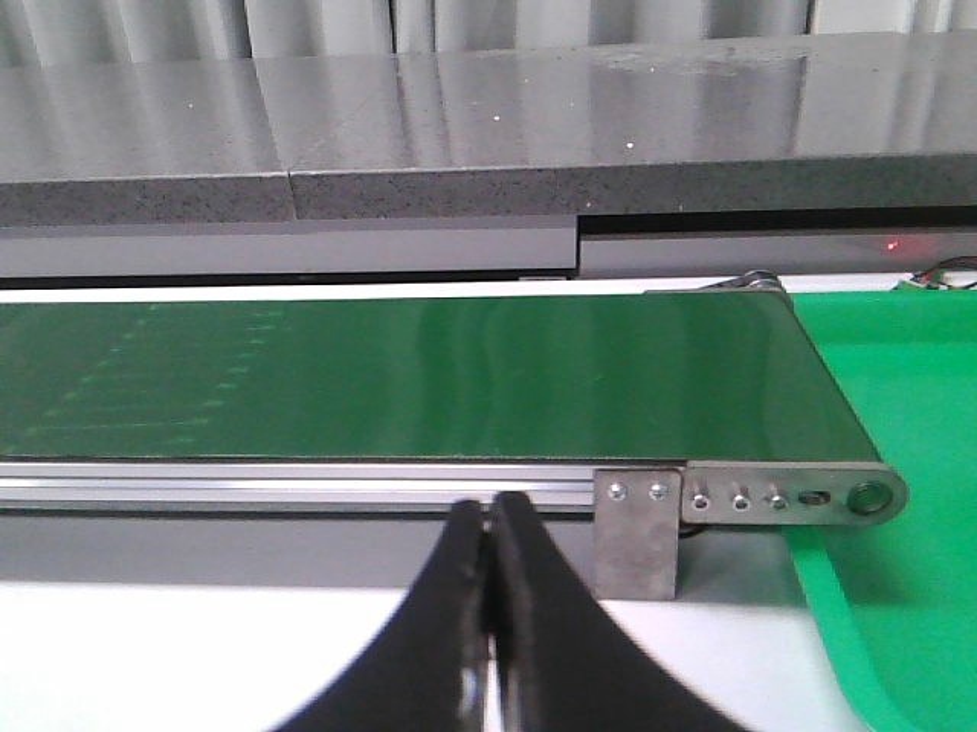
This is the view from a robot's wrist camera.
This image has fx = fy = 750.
Camera-to-green tray near (890, 587) range?
A: 315mm B: 190mm
Answer:
A: 315mm
Does the end effector have to travel left to line up with the green tray near (890, 587)?
A: Yes B: No
Answer:
B: No
